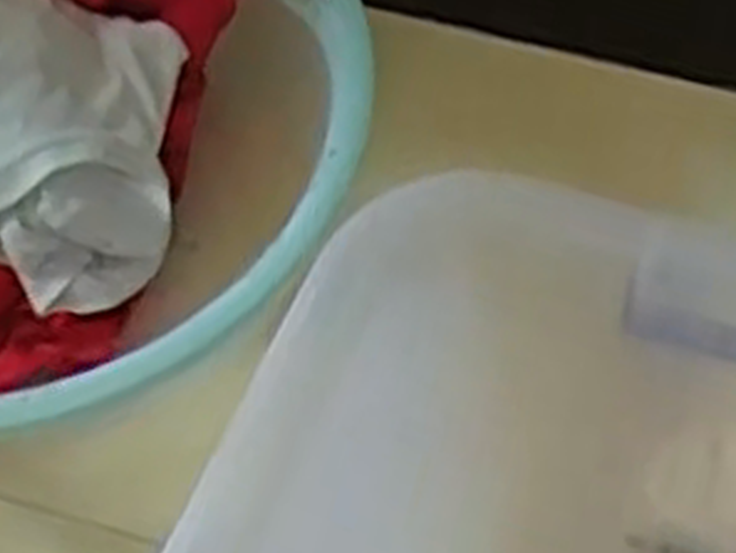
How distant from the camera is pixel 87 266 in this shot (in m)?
0.837

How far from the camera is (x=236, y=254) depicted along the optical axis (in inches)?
35.26

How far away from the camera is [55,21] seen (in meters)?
0.860

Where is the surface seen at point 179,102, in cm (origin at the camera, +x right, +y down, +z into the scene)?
(-10.6, -9.9, 88.3)

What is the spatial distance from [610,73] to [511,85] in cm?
6.3

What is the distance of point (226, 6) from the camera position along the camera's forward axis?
902mm

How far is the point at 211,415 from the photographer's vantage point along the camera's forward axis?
820 mm

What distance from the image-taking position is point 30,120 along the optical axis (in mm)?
813

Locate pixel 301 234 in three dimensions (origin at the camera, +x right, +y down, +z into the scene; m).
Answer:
(-0.032, -0.021, 0.753)

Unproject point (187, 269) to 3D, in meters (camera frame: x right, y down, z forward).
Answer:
(-0.101, -0.005, 0.880)

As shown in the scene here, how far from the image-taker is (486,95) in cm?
96.8

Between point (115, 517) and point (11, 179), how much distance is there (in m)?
0.183

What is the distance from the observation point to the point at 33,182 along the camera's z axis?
814mm

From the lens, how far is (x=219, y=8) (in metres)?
0.900
